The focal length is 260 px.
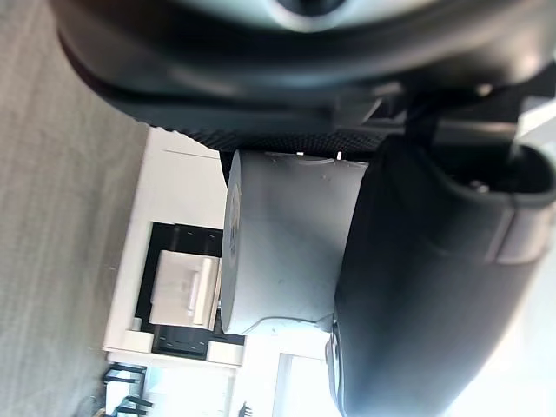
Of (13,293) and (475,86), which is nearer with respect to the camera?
(475,86)

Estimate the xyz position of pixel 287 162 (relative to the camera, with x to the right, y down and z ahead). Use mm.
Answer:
(-1, -21, 92)

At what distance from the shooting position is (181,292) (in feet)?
3.56

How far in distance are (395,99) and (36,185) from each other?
1.25 meters

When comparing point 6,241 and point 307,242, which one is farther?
point 6,241

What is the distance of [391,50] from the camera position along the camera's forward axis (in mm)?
41

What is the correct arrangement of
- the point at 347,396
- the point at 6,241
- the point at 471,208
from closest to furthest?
the point at 471,208 < the point at 347,396 < the point at 6,241

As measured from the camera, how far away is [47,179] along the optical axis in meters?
0.94

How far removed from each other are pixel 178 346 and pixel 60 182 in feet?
2.60

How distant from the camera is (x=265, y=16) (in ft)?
0.12

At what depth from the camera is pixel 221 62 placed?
1.72 inches

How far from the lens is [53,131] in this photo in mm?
937

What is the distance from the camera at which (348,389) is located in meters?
0.07

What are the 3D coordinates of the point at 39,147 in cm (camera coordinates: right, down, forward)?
(-87.3, -25.8, 89.2)

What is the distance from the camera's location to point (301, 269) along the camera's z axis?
80 millimetres

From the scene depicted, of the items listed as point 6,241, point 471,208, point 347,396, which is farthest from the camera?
point 6,241

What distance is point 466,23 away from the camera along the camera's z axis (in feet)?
0.12

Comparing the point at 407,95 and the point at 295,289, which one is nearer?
the point at 407,95

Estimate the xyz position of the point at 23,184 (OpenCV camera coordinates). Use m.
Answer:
(-0.891, -0.123, 0.855)

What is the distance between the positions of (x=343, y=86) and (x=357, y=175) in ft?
0.16

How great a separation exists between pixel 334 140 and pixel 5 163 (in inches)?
45.29

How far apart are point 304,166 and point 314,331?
55mm

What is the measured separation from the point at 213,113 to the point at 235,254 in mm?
45
